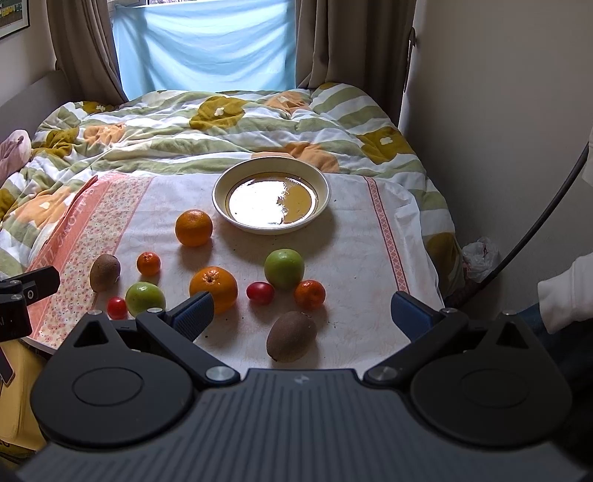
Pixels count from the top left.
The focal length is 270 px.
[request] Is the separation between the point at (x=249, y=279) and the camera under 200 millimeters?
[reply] No
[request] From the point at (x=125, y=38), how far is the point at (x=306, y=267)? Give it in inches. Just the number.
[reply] 74
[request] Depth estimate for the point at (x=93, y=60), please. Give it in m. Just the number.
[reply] 1.08
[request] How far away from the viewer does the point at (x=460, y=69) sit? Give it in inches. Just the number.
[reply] 33
